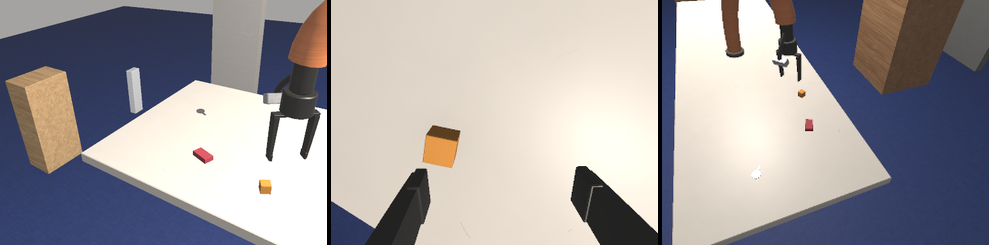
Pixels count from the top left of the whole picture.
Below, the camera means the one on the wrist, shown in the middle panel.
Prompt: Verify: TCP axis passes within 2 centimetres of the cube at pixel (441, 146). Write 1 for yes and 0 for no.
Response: 0

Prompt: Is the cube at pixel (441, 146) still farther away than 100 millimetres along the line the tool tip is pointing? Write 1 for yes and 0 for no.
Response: 0

